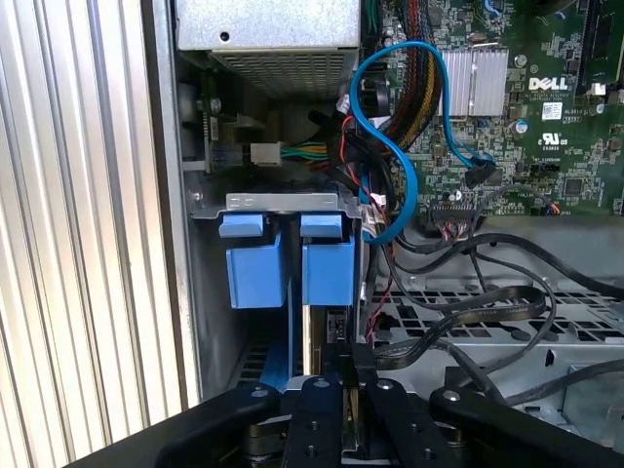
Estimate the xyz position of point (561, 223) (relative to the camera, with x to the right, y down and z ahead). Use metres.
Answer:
(0.192, -0.012, 0.295)

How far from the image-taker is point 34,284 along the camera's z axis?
338mm

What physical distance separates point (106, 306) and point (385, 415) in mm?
319

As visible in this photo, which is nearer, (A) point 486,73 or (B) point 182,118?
(B) point 182,118

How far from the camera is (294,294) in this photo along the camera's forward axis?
0.196m

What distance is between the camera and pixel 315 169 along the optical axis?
22.6cm

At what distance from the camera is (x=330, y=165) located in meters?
0.222

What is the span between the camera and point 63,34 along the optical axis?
0.289 m

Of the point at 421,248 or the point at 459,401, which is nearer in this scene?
the point at 459,401

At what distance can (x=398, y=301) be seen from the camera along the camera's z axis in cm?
27.9

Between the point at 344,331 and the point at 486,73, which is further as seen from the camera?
the point at 486,73

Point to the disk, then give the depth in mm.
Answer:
(322,335), 170 mm

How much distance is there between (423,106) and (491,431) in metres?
0.167

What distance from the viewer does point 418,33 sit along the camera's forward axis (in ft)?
0.635

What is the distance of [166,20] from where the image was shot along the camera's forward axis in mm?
127

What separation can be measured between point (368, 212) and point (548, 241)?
0.573 feet

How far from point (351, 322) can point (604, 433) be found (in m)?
0.147

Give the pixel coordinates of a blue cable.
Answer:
[396,146]

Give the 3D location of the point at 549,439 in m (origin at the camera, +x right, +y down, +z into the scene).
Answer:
(0.051, 0.043, 0.083)
